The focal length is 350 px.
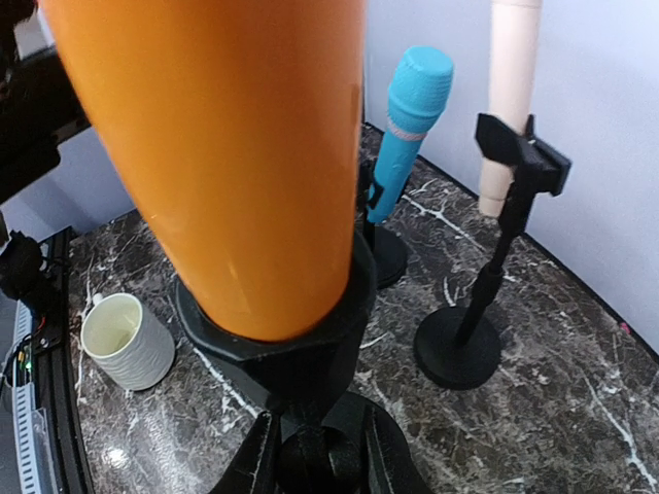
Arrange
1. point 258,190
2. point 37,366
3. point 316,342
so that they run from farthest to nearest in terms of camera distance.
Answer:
point 37,366, point 316,342, point 258,190

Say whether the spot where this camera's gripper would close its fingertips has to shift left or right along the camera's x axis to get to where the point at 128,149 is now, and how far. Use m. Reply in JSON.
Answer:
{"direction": "left", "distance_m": 0.023}

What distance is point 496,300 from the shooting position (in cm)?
43.5

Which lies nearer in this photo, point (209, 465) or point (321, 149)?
point (321, 149)

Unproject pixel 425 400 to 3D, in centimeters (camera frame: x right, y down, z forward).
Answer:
(11.8, 17.0, 35.5)

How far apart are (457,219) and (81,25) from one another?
577mm

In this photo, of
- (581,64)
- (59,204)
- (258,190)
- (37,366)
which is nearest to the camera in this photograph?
(258,190)

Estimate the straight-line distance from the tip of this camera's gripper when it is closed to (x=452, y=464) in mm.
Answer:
303

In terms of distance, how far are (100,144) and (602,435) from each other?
916mm

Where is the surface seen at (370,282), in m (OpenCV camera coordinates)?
(0.010, 0.007, 0.071)

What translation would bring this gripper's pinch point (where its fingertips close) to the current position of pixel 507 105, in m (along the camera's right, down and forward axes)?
(0.131, -0.152, 0.117)

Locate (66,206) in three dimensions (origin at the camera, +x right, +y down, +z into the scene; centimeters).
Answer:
(-53.3, -8.7, 60.7)

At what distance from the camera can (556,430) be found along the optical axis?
0.302 meters

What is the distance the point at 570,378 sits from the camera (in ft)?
1.119

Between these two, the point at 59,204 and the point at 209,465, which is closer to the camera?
the point at 209,465

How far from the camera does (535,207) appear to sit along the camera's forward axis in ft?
1.624

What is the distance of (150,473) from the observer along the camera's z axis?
30.9 centimetres

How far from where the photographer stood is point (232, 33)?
0.029 metres

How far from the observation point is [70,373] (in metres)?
0.398

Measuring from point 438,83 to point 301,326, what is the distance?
21.1 centimetres

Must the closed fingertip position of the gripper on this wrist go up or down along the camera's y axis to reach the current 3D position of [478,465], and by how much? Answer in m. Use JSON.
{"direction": "down", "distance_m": 0.176}

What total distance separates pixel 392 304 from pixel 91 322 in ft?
1.269

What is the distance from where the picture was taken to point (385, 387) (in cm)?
37.2

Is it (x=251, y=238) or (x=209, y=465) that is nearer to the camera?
(x=251, y=238)

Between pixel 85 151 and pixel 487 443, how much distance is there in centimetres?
79.2

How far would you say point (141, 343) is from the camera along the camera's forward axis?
1.157ft

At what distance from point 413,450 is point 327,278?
34.5cm
